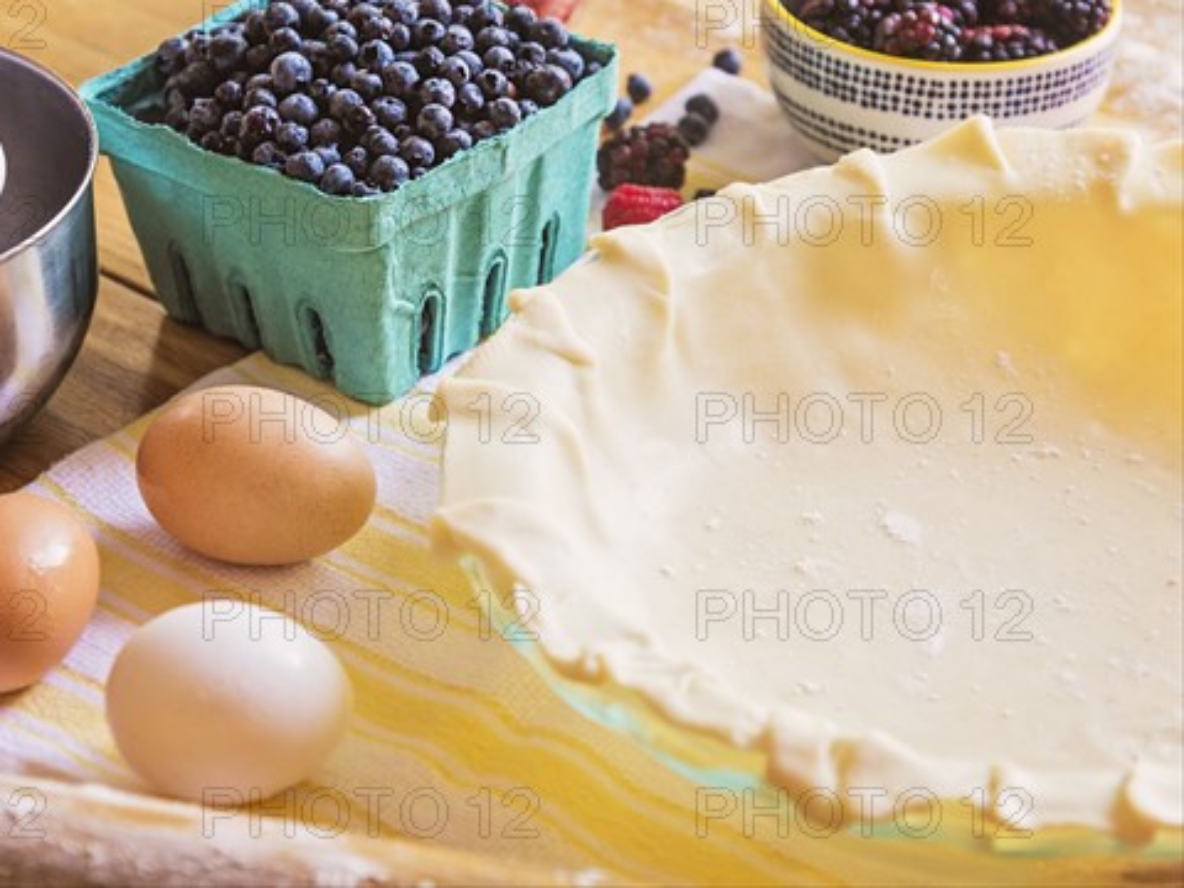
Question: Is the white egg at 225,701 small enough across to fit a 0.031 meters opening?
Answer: no

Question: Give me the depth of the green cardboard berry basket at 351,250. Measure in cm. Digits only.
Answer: 79.8

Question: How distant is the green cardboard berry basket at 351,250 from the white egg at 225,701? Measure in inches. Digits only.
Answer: 6.2

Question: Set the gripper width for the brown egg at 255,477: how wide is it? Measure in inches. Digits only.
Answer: 1.7

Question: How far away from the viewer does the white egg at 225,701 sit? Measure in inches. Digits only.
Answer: 26.9

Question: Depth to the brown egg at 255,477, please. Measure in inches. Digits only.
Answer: 29.5

